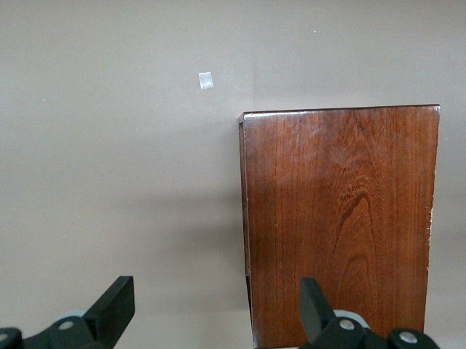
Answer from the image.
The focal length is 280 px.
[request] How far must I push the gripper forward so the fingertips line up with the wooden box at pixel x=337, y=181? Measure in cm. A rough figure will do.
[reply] Around 21 cm
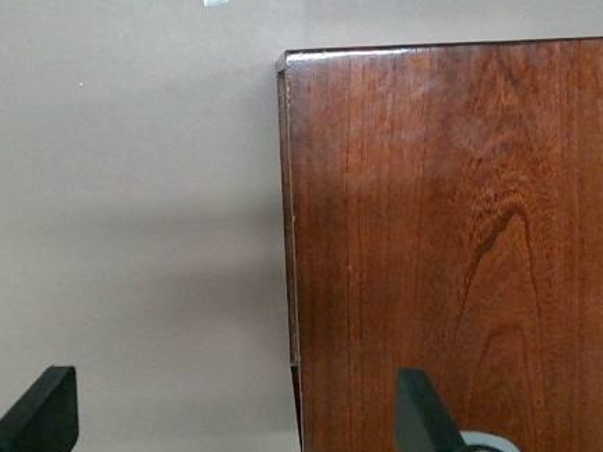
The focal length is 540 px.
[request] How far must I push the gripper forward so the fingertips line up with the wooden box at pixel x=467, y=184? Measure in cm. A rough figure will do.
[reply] Around 21 cm
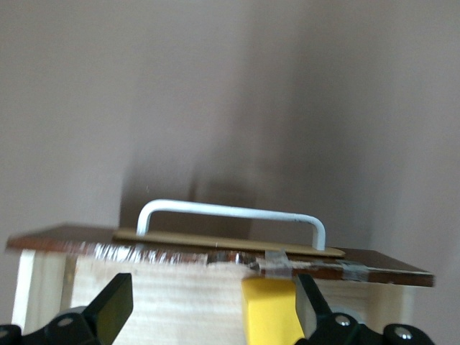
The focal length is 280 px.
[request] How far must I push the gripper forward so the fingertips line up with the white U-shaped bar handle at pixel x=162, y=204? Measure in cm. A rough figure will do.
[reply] Around 9 cm
